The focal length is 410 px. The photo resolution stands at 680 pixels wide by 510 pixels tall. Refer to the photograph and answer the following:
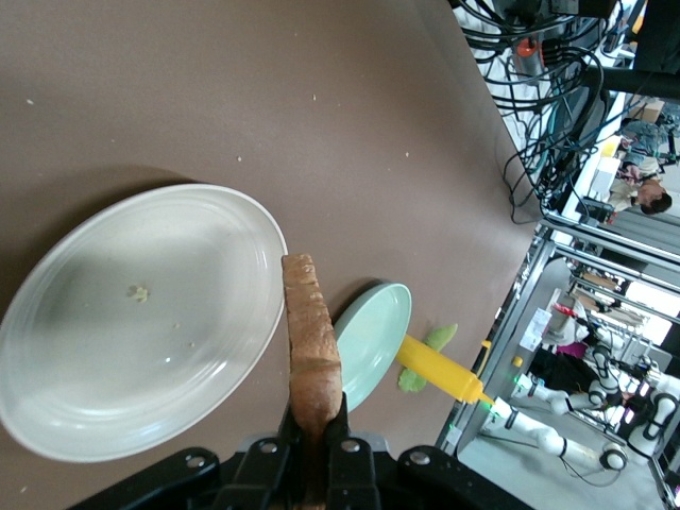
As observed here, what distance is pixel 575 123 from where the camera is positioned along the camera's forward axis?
3.145 ft

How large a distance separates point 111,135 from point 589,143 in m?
1.152

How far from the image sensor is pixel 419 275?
0.660 metres

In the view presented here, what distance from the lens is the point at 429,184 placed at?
0.553m

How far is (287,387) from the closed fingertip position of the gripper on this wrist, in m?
0.322

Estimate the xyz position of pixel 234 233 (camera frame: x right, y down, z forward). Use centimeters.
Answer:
(-7.8, -1.9, 29.5)

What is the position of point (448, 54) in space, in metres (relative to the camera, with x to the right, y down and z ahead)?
(0.117, -0.229, 0.456)

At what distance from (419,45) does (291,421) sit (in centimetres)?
39.1

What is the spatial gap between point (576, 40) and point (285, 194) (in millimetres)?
568

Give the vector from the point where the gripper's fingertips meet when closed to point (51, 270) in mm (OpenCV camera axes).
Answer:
(-135, -57, 38)

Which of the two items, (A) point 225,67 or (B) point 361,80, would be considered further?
(B) point 361,80

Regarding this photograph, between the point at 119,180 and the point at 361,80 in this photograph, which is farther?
the point at 361,80

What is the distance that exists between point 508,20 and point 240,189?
42.5 centimetres

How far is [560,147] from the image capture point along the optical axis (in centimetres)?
88.7

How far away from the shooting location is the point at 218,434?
40.1cm

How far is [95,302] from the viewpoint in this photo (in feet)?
0.766

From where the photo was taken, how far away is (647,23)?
72.2 cm

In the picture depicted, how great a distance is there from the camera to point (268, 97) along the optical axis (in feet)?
0.946

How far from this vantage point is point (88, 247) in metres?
0.214

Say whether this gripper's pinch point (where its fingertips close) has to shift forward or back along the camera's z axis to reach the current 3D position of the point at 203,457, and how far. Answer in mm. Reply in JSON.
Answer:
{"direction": "back", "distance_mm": 54}

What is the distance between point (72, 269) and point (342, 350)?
369mm

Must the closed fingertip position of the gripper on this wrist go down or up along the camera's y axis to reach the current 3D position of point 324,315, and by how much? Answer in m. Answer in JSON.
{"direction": "up", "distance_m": 0.040}

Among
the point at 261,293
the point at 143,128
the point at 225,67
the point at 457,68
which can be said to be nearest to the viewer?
the point at 143,128

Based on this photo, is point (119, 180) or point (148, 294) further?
point (148, 294)

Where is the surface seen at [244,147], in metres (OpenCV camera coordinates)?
(-0.070, -0.079, 0.289)

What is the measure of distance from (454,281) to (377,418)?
30.5cm

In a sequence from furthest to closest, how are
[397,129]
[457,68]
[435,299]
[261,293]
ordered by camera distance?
[435,299] > [457,68] > [397,129] > [261,293]
